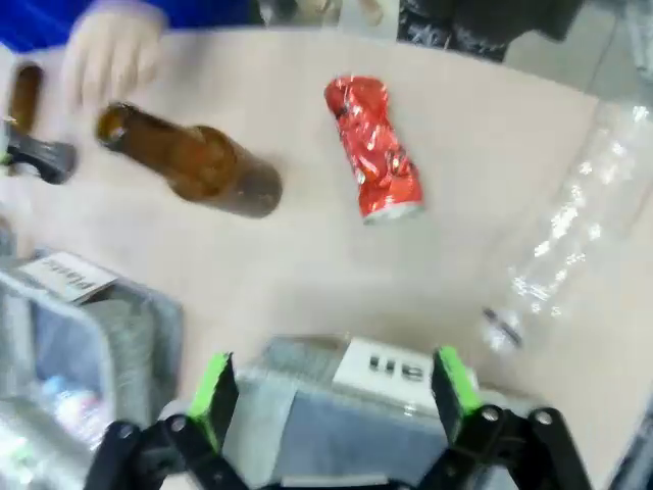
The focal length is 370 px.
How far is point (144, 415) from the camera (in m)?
0.296
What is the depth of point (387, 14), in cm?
116.9
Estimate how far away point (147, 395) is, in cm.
29.9
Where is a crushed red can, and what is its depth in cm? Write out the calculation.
Pixel: (373, 148)
Edge pixels: (346, 154), (397, 138)
Size in the image = √((397 - 346)² + (154 - 138)²) = 53 px
True size ≈ 4.3 cm
Depth = focal length × true size / size in the image = 370 × 4.3 / 53 = 30.0 cm
